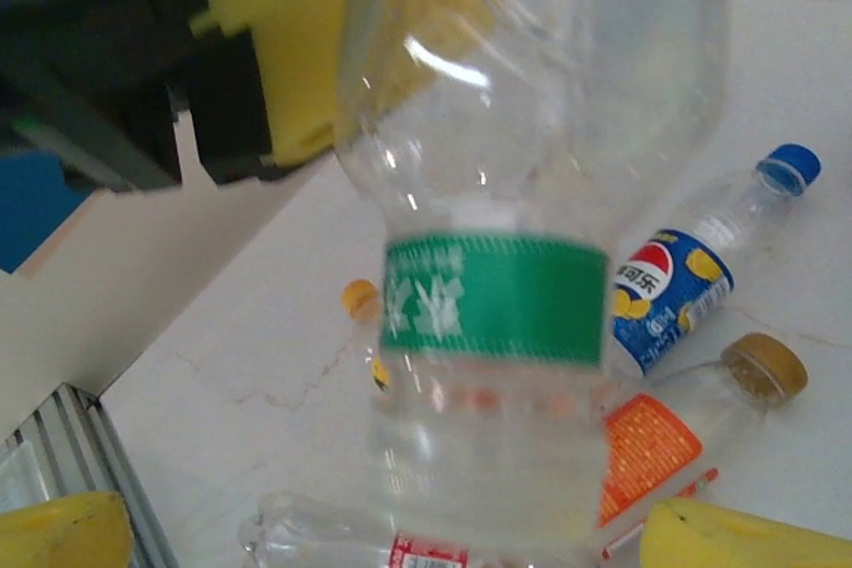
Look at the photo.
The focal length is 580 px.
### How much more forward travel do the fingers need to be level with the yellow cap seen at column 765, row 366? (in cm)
19.7 centimetres

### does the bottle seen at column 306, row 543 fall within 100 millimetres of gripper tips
nope

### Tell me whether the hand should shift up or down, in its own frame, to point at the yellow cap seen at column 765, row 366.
down

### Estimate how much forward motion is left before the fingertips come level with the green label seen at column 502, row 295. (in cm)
0.7 centimetres

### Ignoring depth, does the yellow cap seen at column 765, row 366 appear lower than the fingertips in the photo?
nope

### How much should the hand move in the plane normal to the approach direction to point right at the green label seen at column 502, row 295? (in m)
right 0.017 metres, then up 0.037 metres

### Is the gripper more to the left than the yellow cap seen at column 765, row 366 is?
yep

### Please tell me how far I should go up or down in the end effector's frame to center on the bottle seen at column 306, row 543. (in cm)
down 24.6 centimetres

